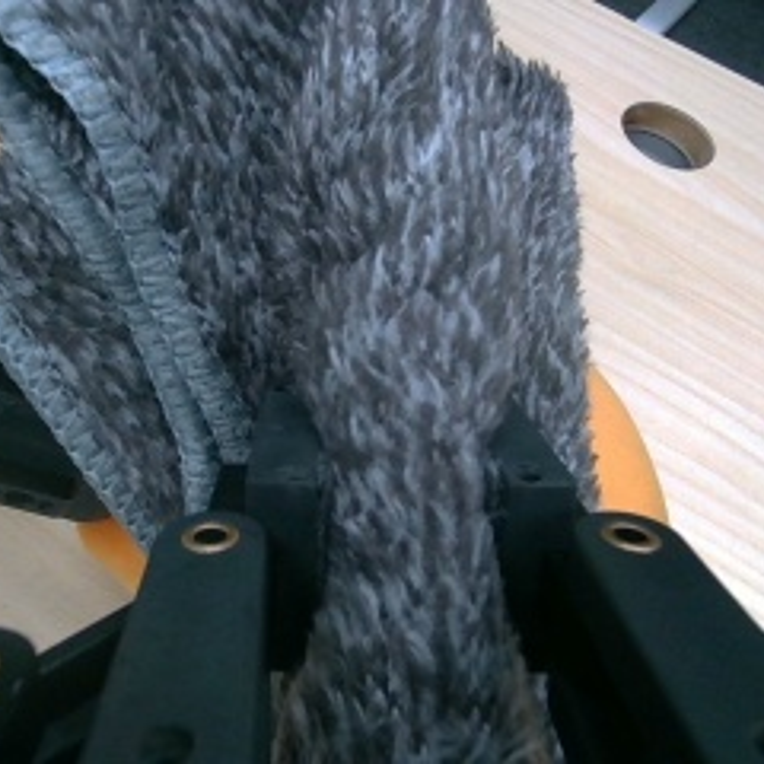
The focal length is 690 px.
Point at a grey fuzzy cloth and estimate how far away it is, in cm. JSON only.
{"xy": [348, 205], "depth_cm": 8.0}
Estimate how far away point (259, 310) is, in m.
0.092
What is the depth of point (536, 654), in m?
0.075
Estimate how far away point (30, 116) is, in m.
0.087
